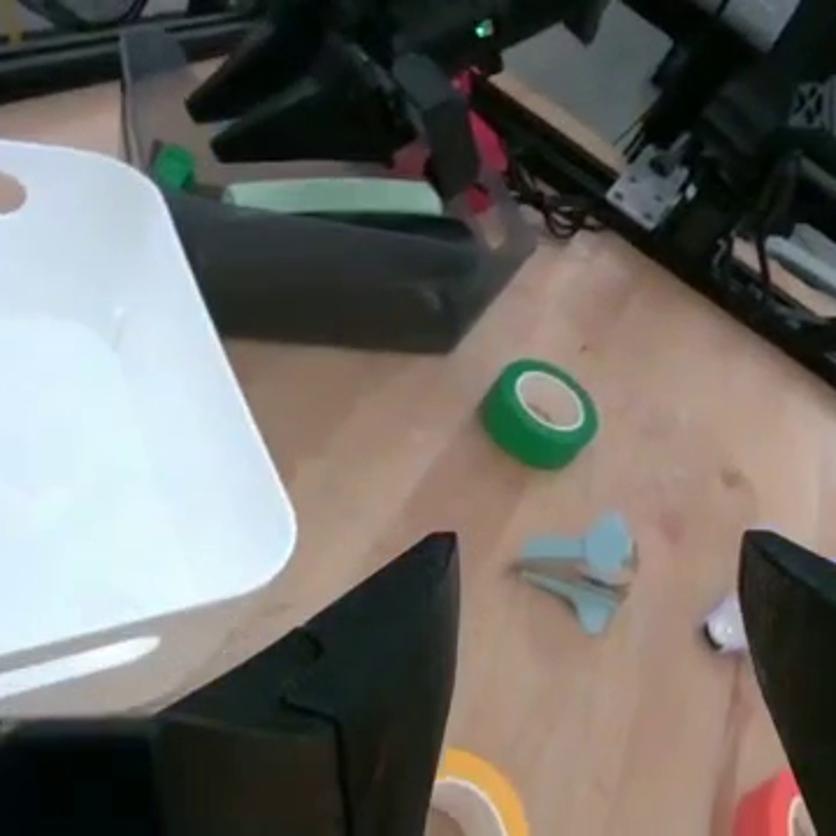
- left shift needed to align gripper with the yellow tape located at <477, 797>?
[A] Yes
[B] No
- [A] Yes
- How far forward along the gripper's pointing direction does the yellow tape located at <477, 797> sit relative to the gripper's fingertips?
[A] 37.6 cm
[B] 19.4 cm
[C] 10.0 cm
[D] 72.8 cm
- [C] 10.0 cm
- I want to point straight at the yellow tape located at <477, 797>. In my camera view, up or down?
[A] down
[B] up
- [A] down
